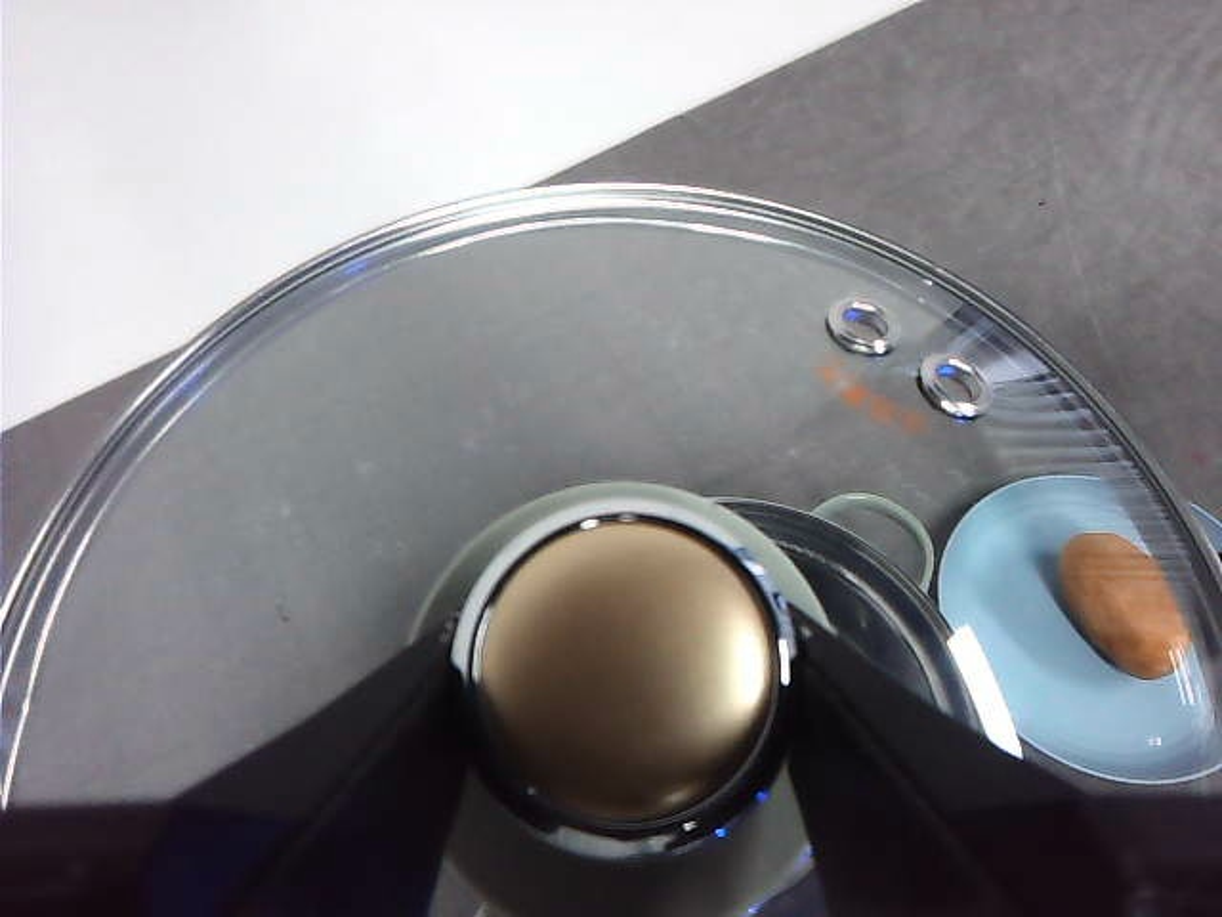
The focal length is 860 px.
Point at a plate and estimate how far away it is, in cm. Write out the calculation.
Pixel: (1110, 725)
Edge pixels: (1002, 487), (1135, 781)
Apparent size = √((1135 − 1002)² + (781 − 487)²) = 323 px
True size ≈ 19.0 cm
Distance = focal length × true size ÷ apparent size = 860 × 19.0 ÷ 323 = 50.6 cm
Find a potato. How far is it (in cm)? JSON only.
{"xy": [1117, 593], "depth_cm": 50.5}
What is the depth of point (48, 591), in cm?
15.8
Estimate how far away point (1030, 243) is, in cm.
71.7
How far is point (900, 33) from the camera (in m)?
0.881
